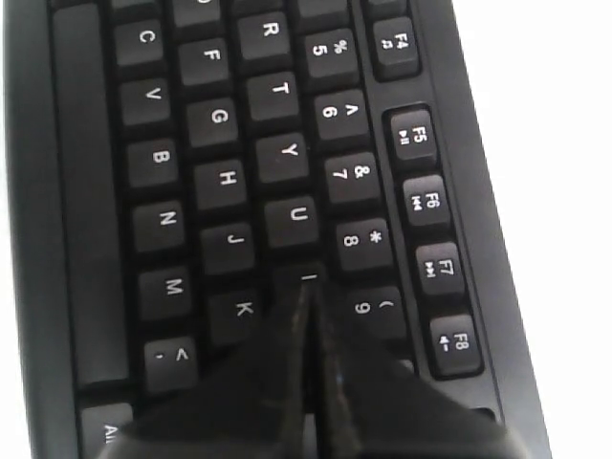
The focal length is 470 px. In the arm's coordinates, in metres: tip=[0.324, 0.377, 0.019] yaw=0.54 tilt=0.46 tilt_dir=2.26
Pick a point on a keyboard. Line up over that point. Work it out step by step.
Keyboard: pixel (215, 155)
Going straight down, the gripper lands at: (312, 337)
Offset right in the image ~ -0.030 m
Offset up in the image ~ 0.052 m
Image right, in the arm's axes = (cos(yaw), sin(yaw)) = (cos(0.54), sin(0.54)) = (0.858, 0.514)
Image up, in the arm's axes = (-sin(yaw), cos(yaw)) = (-0.514, 0.858)
Move = offset right * image right + offset up * image up = -0.030 * (0.858, 0.514) + 0.052 * (-0.514, 0.858) = (-0.052, 0.029) m
Goal = tip + move = (0.324, 0.377) + (-0.052, 0.029) = (0.272, 0.406) m
Length of the move = sqrt((-0.052)**2 + 0.029**2) = 0.060 m
Lined up already (within 0.02 m)? 0.060 >= 0.02, so no
